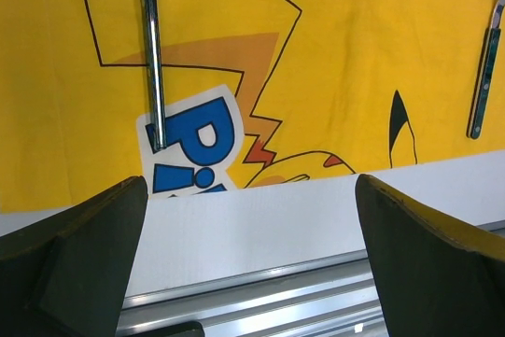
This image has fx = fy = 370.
Which direction, right or left, would the spoon at (x=490, y=43) need to go to end up on the other side of the fork at (x=151, y=52) as seen by the camera?

left

The spoon at (x=490, y=43) lands on which side, left or right, if the image is flipped top-to-bottom?

right

If a background remover erased everything farther away than the nearer of the spoon at (x=490, y=43) and the fork at (x=151, y=52), would the spoon at (x=490, y=43) survive?

no

If both were the same real size, which would look smaller in the photo: the fork at (x=151, y=52) or the spoon at (x=490, y=43)?

the spoon

Suppose a check flags an error unless the fork at (x=151, y=52) sits right of the gripper from the camera's view. Would the check pass?

no

